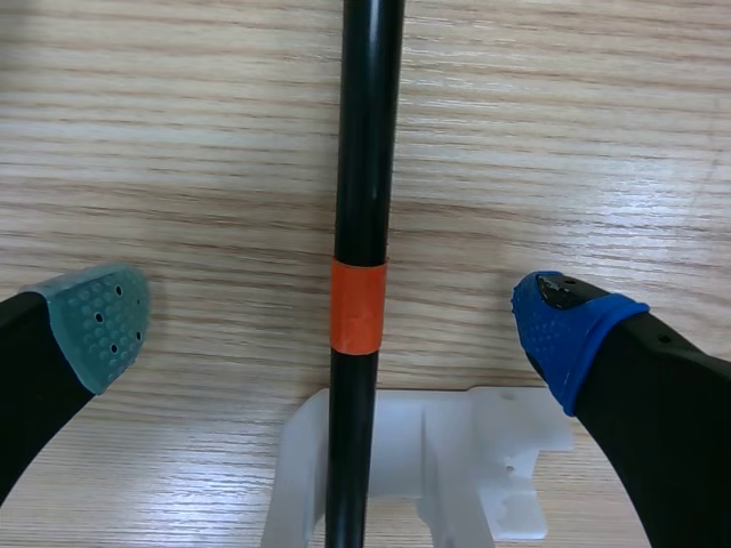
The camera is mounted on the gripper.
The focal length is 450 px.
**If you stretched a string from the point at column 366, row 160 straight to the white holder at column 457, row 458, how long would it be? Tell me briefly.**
About 8.8 centimeters.

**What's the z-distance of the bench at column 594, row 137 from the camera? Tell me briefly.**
Maybe 11.3 centimeters.

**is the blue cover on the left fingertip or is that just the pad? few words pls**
Blue is on the right fingertip

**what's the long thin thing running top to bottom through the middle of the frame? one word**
Rod

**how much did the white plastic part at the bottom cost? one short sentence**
Can't tell its price from the photo.

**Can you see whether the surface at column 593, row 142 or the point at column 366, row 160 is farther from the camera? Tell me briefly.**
The surface at column 593, row 142, by depth.

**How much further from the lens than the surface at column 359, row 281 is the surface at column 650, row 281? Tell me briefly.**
Roughly 3.5 centimeters.

